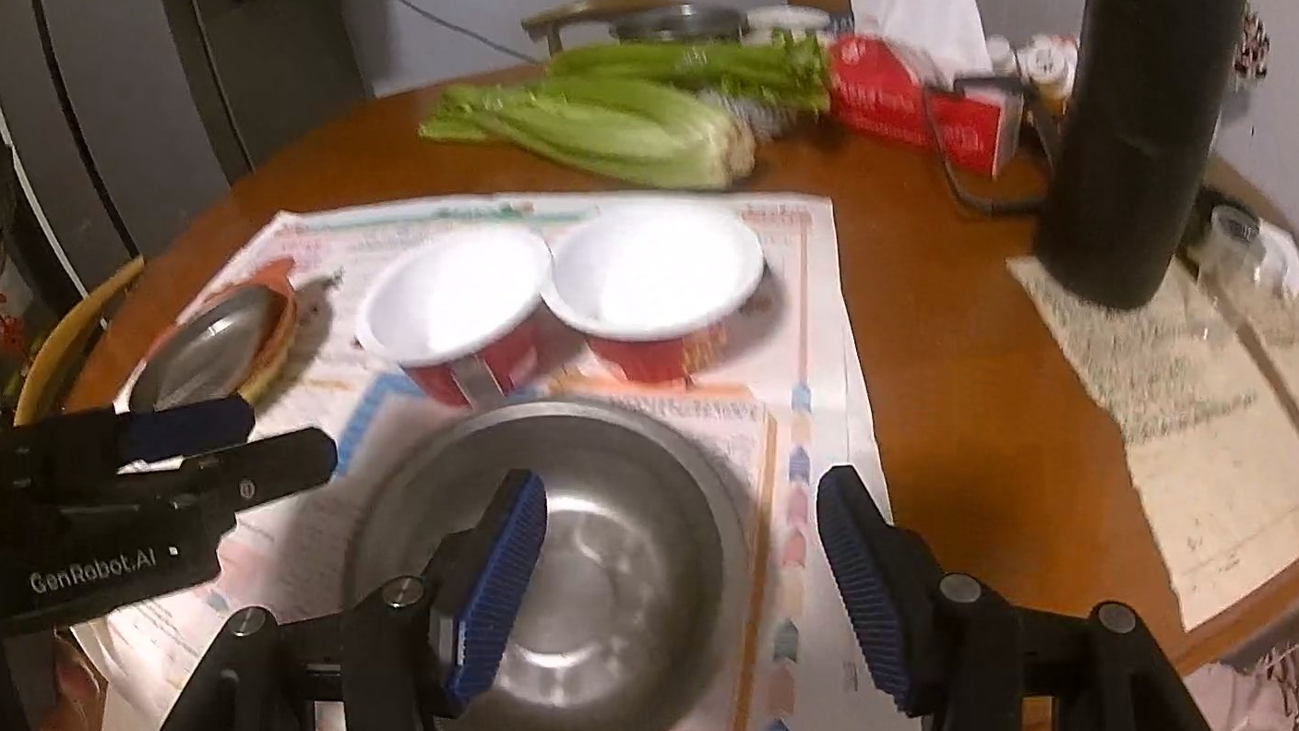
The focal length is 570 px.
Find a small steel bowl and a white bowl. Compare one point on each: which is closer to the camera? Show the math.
Small steel bowl: at (637, 592), depth ≈ 20.2 cm
White bowl: at (648, 271), depth ≈ 31.6 cm
Compare the depths: 20.2 < 31.6
Closer to the camera: small steel bowl
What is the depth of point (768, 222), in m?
0.376
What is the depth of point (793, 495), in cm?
22.8
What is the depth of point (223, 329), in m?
0.323
